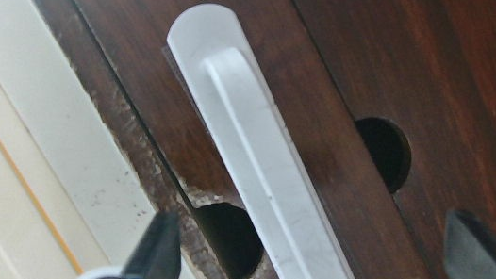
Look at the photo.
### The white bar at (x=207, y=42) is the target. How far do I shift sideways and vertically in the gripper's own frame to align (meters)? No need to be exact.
Shift 0.04 meters to the left and 0.06 meters up.

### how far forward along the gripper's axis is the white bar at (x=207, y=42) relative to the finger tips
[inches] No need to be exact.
Approx. 1 inch.

